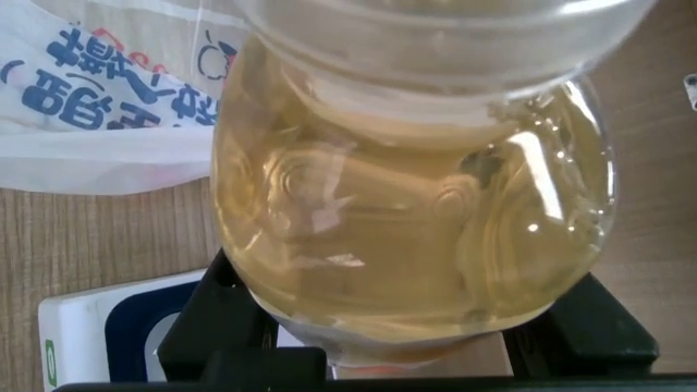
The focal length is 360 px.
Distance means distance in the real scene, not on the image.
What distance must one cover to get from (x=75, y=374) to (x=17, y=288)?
0.066m

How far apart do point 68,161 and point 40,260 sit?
9.0cm

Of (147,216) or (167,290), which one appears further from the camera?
(147,216)

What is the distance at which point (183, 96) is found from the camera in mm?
222

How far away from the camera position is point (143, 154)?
5.05 inches

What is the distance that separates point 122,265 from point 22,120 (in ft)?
0.276

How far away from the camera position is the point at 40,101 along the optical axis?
17.6 centimetres

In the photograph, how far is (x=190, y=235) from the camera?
0.218 metres

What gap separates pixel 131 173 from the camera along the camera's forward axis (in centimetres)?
13.7

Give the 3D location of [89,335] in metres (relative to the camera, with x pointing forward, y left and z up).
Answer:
(0.130, 0.094, -0.052)

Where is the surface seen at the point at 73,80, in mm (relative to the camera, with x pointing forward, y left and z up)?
(188, 145, 62)

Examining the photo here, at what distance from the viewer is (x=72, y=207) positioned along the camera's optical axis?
0.183 metres

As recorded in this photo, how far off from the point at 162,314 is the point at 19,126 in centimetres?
11.7

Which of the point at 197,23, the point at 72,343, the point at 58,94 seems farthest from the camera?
the point at 197,23

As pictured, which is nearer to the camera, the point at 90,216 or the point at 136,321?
the point at 136,321

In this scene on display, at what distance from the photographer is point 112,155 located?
0.399 feet

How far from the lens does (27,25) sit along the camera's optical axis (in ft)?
0.592

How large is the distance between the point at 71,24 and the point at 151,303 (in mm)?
165

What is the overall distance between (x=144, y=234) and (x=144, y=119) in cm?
6.7

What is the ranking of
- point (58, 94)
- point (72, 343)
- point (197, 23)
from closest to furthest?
point (72, 343), point (58, 94), point (197, 23)

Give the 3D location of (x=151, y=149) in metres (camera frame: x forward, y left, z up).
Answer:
(0.131, 0.071, 0.017)

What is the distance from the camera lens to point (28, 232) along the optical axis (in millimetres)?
170

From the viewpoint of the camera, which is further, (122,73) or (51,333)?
(122,73)
